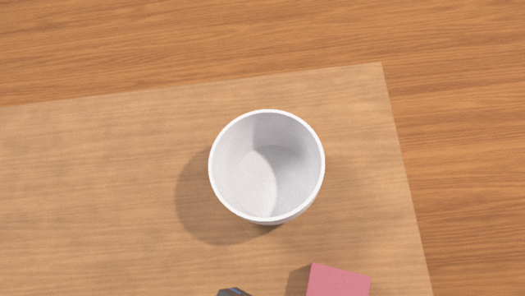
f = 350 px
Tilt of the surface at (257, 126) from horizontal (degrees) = 85
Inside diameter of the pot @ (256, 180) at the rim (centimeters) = 16.0
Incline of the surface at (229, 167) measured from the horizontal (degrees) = 76
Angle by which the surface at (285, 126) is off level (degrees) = 86
